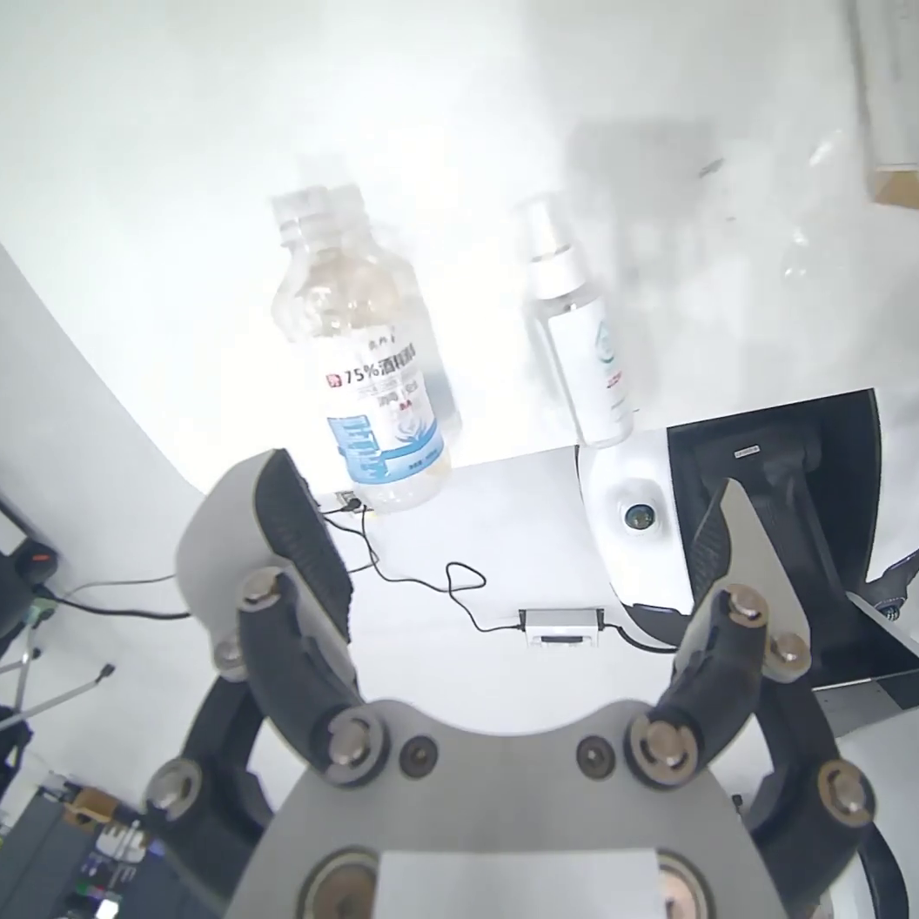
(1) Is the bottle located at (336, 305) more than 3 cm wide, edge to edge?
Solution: yep
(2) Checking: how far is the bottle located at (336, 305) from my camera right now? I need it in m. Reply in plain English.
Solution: The distance from the camera to the bottle located at (336, 305) is 0.218 m.
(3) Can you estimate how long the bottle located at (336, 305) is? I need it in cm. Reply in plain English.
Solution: Lengthwise, the bottle located at (336, 305) comes in at around 19.3 cm.
